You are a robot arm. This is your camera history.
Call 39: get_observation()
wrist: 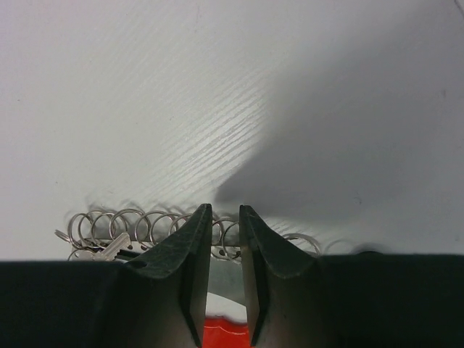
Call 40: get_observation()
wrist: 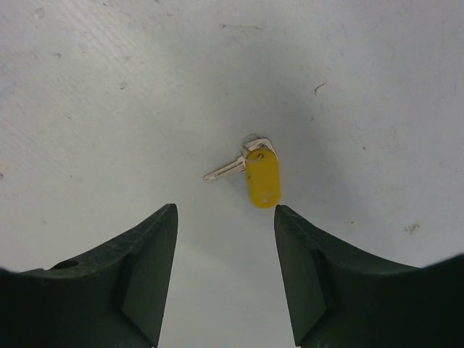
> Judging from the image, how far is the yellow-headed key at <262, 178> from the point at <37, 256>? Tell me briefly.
Just about 20.0 cm.
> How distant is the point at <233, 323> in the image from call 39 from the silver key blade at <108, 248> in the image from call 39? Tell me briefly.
9.7 cm
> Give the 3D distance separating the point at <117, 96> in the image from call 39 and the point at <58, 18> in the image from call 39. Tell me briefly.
Around 5.0 cm.
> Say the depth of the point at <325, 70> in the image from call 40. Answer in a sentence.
I'd say 16.5 cm.
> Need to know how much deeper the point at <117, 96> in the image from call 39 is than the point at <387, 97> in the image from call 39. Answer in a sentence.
The point at <117, 96> in the image from call 39 is 3.7 cm farther back.
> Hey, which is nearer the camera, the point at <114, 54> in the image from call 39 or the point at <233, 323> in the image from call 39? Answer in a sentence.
The point at <114, 54> in the image from call 39 is nearer.
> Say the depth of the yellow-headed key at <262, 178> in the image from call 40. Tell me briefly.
Maybe 19.7 cm.
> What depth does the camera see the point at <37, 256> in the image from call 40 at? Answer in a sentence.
It's about 23.8 cm away.
